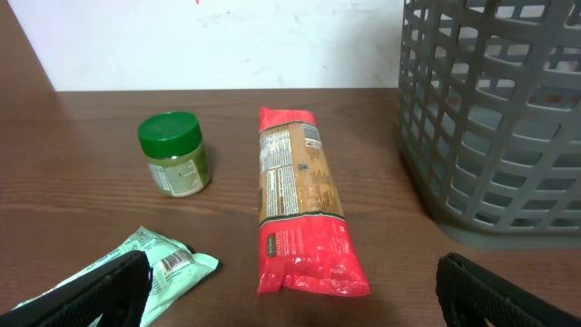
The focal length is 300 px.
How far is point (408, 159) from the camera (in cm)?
37.9
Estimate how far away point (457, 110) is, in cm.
23.2
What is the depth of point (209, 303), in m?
0.248
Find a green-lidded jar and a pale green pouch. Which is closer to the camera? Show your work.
Green-lidded jar: pixel (168, 133), depth ≈ 31.6 cm
Pale green pouch: pixel (180, 267), depth ≈ 24.0 cm
Compare the depths: 24.0 < 31.6
Closer: pale green pouch
